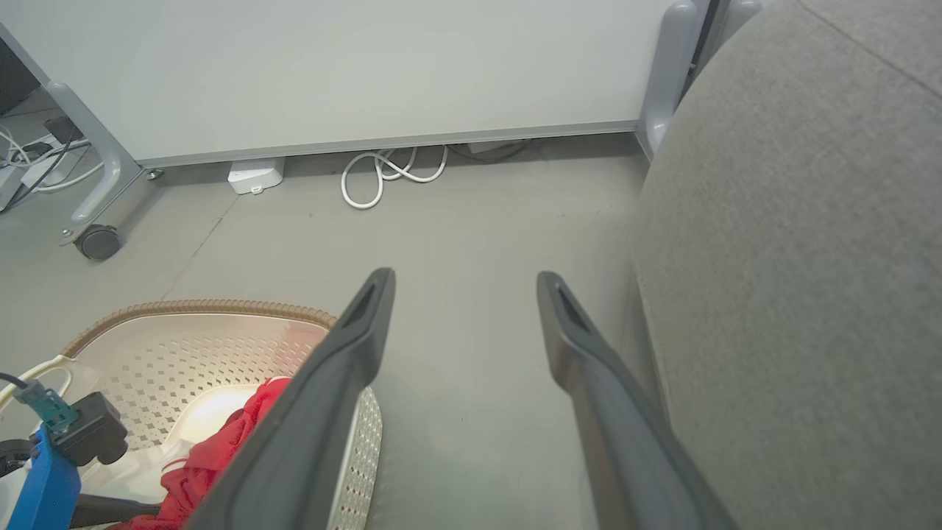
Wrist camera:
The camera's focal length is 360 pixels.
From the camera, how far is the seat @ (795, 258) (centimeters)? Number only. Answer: 14.1
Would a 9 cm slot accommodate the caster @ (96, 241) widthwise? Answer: yes
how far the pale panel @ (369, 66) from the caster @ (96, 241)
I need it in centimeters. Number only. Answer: 57.1
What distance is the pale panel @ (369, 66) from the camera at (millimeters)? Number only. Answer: 517
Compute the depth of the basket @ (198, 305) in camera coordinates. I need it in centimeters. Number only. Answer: 32.4
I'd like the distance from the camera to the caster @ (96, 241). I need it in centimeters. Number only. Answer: 60.0
